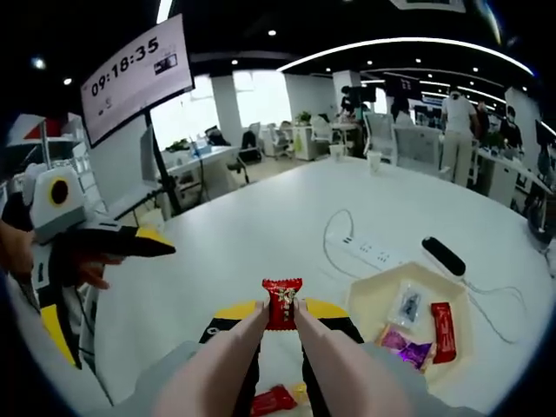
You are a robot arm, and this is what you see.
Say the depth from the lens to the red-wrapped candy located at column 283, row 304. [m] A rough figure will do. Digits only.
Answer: 0.11
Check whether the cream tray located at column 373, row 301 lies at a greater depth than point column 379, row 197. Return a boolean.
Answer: false
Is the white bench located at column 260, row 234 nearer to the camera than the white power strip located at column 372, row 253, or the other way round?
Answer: white power strip
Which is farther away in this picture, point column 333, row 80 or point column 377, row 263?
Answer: point column 333, row 80
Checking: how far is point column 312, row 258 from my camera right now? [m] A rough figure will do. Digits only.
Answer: 0.33
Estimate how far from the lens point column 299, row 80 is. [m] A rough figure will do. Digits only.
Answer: 4.70
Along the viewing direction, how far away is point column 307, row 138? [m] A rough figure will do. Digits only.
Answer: 3.53
